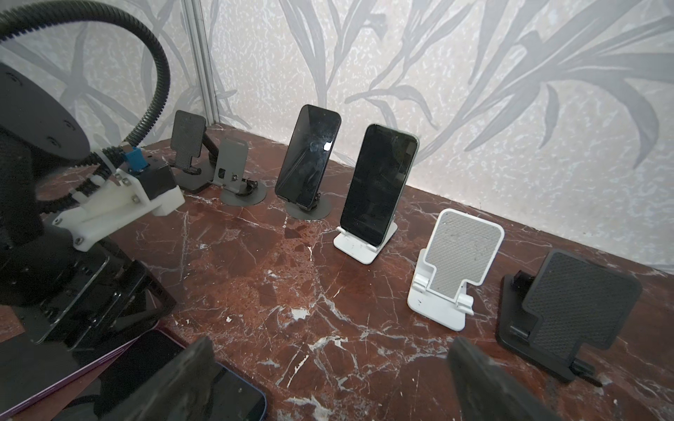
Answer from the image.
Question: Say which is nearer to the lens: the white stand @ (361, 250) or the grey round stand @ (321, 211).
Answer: Going with the white stand.

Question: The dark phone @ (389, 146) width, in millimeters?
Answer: I'd estimate 69 mm.

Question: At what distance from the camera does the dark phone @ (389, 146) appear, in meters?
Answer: 0.299 m.

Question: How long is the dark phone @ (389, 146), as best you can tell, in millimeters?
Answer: 143 mm.

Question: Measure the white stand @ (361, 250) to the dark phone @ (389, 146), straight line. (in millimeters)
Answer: approx 142 mm

